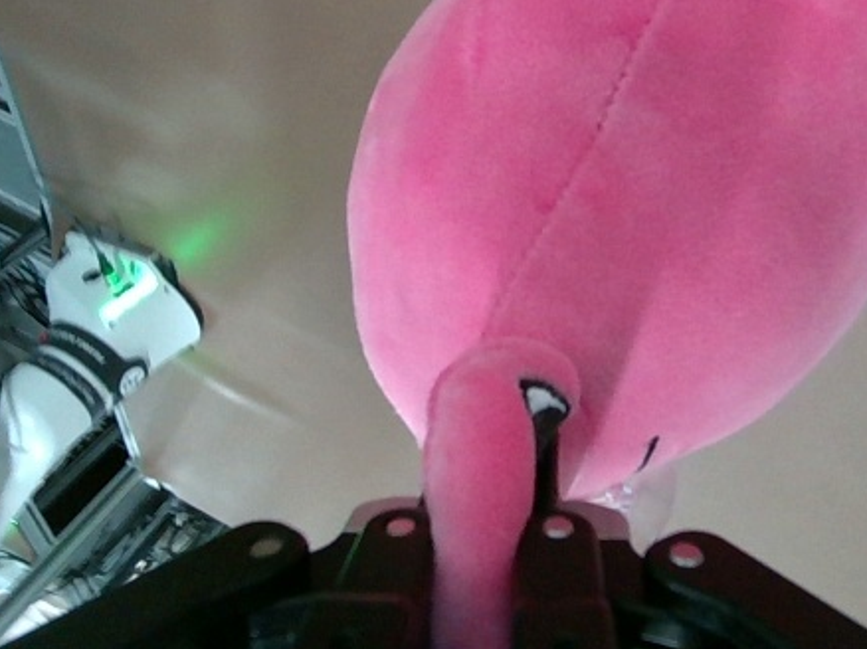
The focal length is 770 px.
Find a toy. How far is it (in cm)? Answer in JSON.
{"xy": [644, 165], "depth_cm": 15.3}
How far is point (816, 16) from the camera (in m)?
0.168
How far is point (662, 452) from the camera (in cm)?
15.4
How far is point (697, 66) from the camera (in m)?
0.158
